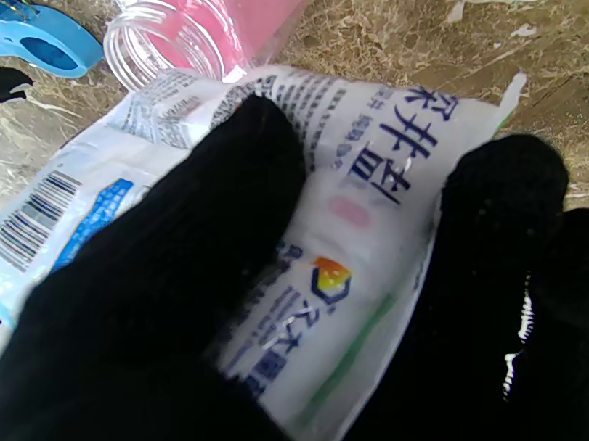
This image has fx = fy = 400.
I'd like to know how much farther the point at x=163, y=35 is than the point at x=305, y=109 from where the camera is. Measure in centimetres. Roughly is fine.
Answer: 8 cm
how far apart the point at x=415, y=159 and the point at x=62, y=25
Measure in centimetres. Roughly is fine.
Answer: 36 cm
Find any bag and give the pixel.
Answer: x=346, y=199
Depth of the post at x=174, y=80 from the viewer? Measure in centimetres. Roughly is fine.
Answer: no post in view
